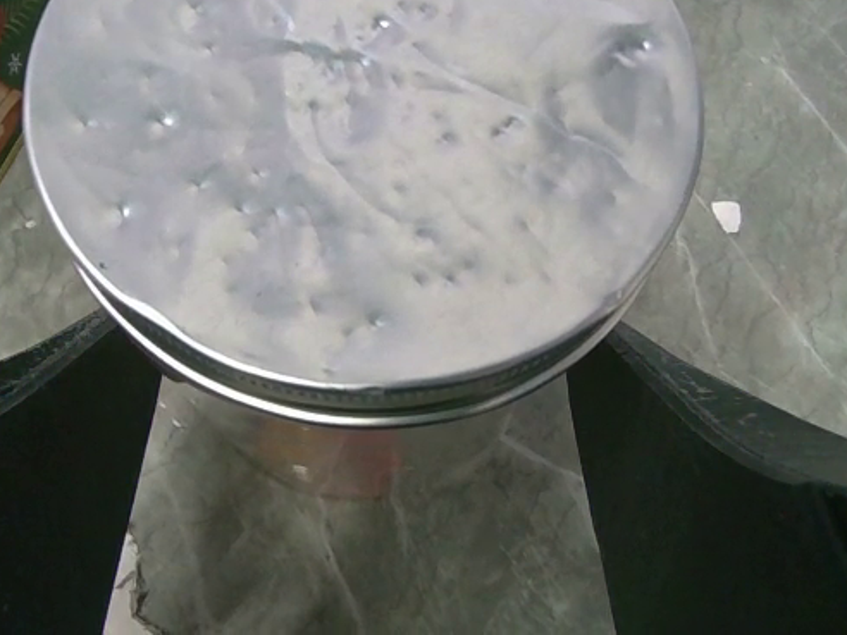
Give the distance from the end effector fingertips to the lidded jar. Measure in cm. Answer: 7 centimetres
